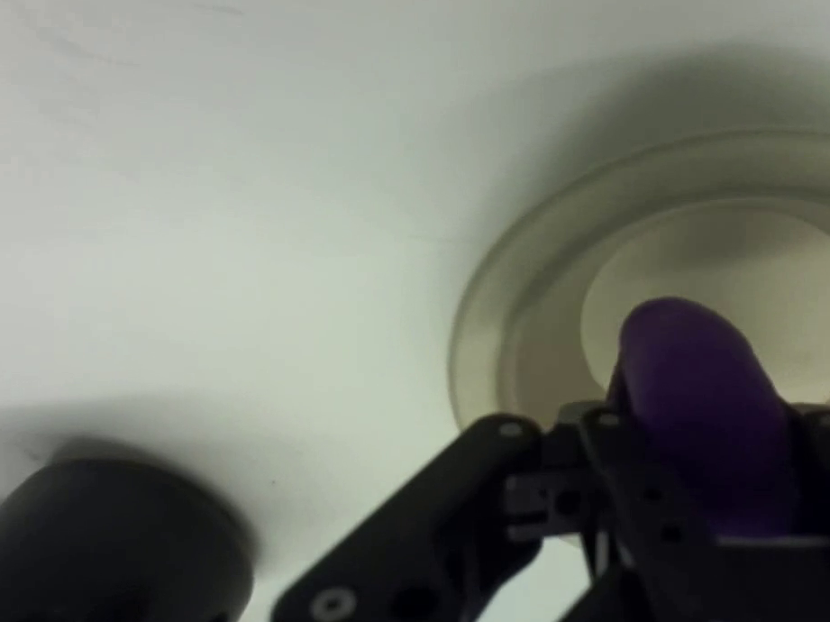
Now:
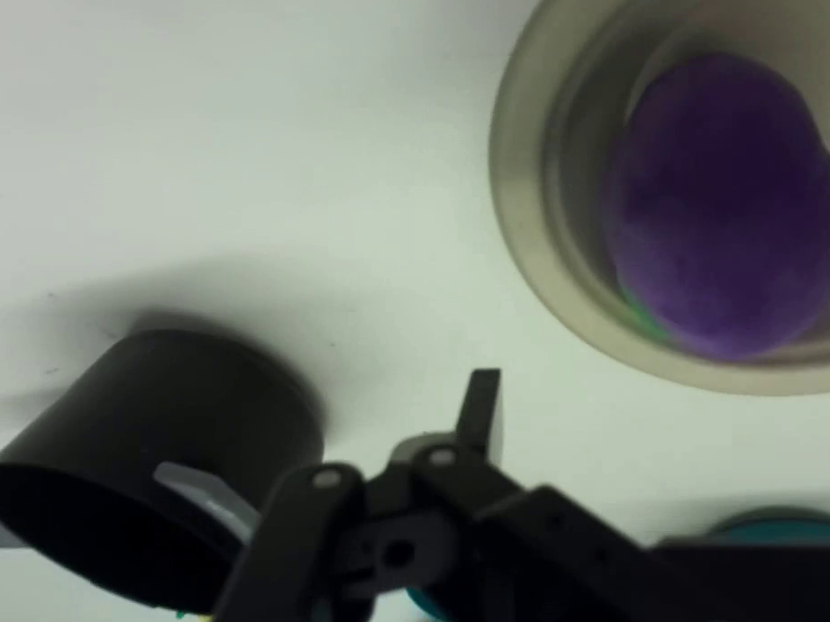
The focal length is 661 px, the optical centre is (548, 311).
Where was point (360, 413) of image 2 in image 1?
[295, 547]
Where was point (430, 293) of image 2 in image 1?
[379, 441]
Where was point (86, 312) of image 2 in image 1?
[10, 433]
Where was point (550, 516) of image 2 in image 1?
on the gripper
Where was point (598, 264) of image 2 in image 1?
hidden
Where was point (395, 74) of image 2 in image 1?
[360, 246]
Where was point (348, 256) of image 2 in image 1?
[297, 401]
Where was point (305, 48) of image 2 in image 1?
[272, 216]
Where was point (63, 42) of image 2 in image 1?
[22, 188]
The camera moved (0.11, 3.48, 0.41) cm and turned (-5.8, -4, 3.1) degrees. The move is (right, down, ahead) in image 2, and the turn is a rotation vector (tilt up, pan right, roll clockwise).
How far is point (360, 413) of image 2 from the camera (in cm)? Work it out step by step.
Match in image 1: (295, 547)
Lens distortion: small
Corrected for the turn = (295, 547) rotated by (5.8, 4, -3.1) degrees = (364, 481)
Disparity in y = 481 − 413 = 68 px
Pixels from centre = 481 − 311 = 170 px
Depth = (focal length × move down − pixels from centre × move ahead) ÷ disparity = (661 × 3.48 − 170 × 0.41) ÷ 68 = (2300.28 − 69.7) ÷ 68 = 2230.58 ÷ 68 = 32.8 cm
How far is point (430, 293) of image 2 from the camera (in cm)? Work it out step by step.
Match in image 1: (379, 441)
Lens distortion: small
Corrected for the turn = (379, 441) rotated by (5.8, 4, -3.1) degrees = (435, 379)
Disparity in y = 379 − 293 = 86 px
Pixels from centre = 379 − 311 = 68 px
Depth = (focal length × move down − pixels from centre × move ahead) ÷ disparity = (661 × 3.48 − 68 × 0.41) ÷ 86 = (2300.28 − 27.88) ÷ 86 = 2272.4 ÷ 86 = 26.4 cm
